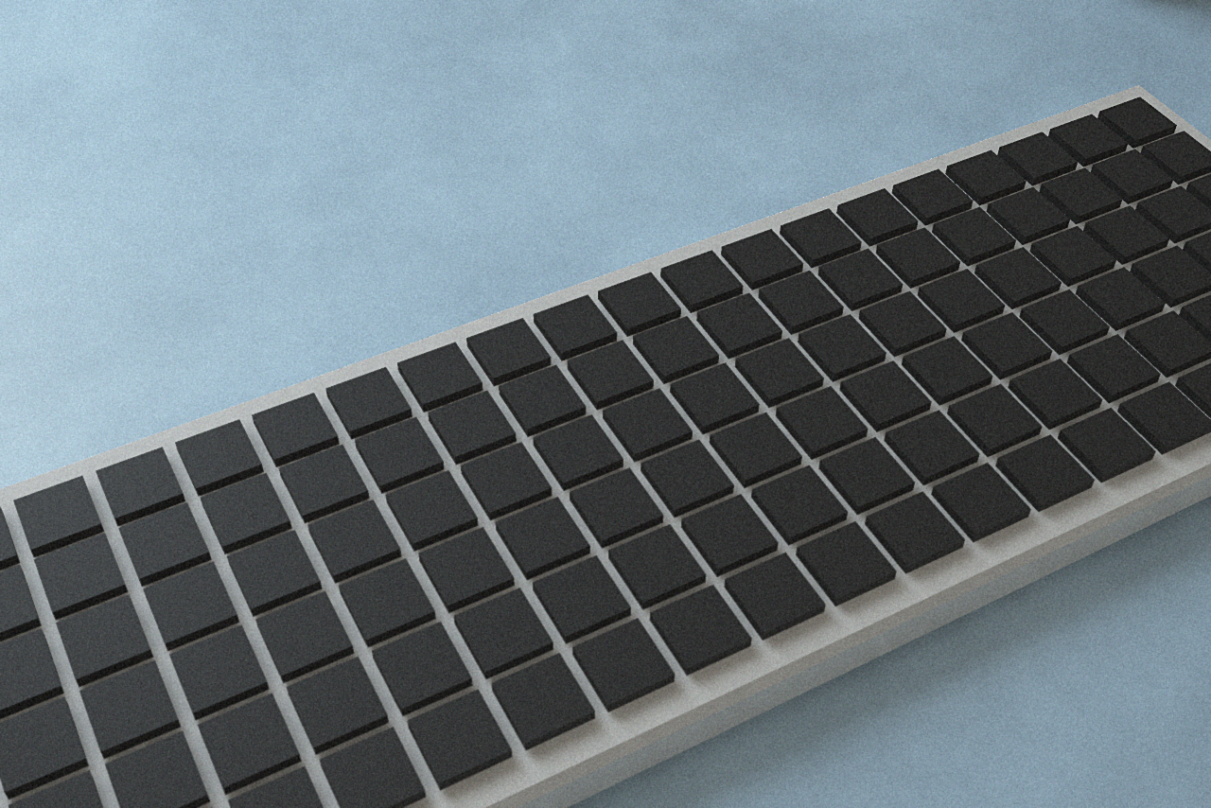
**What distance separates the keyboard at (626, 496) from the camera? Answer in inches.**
Approximately 13.6 in

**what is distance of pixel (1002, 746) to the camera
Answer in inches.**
Approximately 12.7 in

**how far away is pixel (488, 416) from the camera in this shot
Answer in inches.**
Approximately 14.2 in

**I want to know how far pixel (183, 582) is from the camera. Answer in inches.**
Approximately 12.9 in

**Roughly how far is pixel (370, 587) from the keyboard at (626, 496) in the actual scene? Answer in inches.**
Approximately 2.5 in

